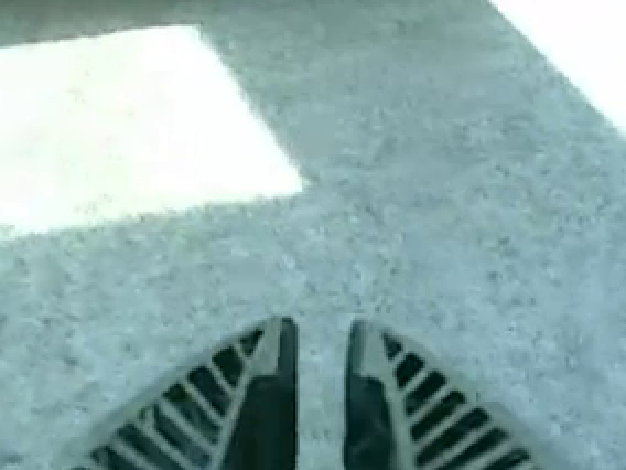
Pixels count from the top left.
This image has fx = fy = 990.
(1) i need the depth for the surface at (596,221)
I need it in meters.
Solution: 0.353 m
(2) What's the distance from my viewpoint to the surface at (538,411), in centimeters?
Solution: 29.4 cm
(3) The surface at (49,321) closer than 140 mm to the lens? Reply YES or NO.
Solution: NO
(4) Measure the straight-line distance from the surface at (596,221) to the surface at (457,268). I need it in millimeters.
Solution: 61 mm
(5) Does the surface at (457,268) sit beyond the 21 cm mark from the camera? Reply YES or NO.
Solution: YES
